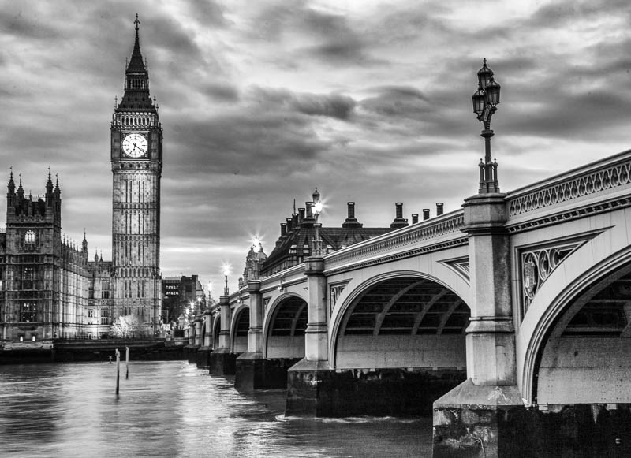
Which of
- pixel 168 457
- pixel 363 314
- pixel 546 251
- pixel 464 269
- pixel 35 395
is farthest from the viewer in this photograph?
pixel 35 395

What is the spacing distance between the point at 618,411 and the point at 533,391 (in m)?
2.14

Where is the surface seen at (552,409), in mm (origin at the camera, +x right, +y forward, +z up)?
(5263, 20219, -4011)

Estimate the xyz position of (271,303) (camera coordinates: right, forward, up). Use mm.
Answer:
(-2596, 54000, -4397)

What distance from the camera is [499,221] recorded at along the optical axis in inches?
829

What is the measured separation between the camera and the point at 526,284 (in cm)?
2048

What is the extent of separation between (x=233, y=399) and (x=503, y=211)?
1378 inches

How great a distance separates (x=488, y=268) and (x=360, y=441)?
40.8ft

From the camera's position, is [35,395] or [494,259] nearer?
[494,259]

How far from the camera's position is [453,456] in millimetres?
20641

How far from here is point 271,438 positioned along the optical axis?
33344 millimetres

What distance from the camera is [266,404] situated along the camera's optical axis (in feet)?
160

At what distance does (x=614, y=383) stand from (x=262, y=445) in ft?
46.5

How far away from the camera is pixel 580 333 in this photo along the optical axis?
68.7ft

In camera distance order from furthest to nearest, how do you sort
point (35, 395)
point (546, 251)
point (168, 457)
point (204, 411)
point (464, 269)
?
point (35, 395) > point (204, 411) > point (168, 457) > point (464, 269) > point (546, 251)

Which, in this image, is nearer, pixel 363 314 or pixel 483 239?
pixel 483 239

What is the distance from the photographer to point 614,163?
16281 millimetres

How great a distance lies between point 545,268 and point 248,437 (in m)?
17.6

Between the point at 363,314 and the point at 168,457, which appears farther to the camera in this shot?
the point at 363,314

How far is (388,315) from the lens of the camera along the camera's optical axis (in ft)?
124

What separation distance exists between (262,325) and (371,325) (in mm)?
21622

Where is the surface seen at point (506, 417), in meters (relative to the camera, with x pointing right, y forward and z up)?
(4.21, 20.03, -4.15)

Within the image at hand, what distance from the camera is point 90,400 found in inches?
2151
